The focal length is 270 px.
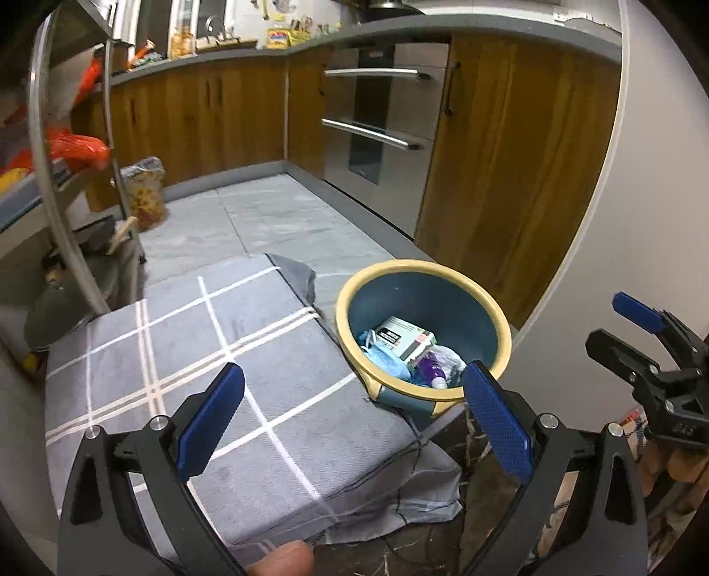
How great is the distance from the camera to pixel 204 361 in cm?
31.8

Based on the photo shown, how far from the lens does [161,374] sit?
0.291 m

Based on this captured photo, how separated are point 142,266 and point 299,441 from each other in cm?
93.9

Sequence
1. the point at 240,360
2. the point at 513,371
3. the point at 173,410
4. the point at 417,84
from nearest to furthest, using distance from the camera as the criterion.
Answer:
1. the point at 173,410
2. the point at 240,360
3. the point at 513,371
4. the point at 417,84

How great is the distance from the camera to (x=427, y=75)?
519 mm

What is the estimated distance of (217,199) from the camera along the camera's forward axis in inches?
48.61

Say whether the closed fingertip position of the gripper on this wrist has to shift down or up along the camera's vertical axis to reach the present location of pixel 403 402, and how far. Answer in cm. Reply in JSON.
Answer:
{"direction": "down", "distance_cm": 8.7}

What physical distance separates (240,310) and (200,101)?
127.6 cm

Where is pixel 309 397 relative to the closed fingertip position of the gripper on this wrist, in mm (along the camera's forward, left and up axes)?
(167, 48, -89)

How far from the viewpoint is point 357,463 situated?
0.242 meters

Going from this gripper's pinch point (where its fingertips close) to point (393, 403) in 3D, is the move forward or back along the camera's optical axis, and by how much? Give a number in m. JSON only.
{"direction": "forward", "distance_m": 0.149}

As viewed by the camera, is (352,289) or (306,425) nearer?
(306,425)

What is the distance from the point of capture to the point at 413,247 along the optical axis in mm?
832

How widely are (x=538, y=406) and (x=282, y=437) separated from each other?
527 mm

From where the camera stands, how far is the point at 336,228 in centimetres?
105.6

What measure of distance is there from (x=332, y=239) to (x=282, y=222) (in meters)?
0.239

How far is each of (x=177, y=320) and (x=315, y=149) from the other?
3.451 feet

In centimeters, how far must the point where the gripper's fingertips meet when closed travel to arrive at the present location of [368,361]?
18.3

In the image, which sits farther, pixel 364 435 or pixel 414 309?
pixel 414 309

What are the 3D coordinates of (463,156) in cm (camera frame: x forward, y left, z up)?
(55.4, -26.7, 32.1)

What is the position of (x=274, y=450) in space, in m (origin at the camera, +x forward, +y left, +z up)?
(0.244, 0.081, -0.169)

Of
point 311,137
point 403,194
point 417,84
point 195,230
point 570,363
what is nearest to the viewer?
point 570,363

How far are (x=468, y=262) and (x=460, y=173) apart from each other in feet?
0.754

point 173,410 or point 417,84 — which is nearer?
point 173,410

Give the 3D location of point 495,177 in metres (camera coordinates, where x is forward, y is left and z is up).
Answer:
(0.507, -0.319, 0.252)

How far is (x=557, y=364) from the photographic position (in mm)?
396

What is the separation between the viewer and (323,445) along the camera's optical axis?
0.837 ft
